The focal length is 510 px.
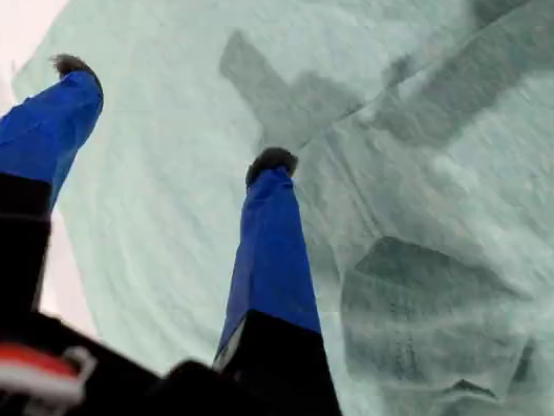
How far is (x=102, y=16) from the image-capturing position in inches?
11.55

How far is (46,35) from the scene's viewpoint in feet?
1.077

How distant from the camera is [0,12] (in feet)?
1.171

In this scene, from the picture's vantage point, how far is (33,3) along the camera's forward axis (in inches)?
13.14

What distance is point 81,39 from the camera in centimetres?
30.7

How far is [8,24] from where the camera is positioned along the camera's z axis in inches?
13.91

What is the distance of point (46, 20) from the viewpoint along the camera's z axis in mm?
328
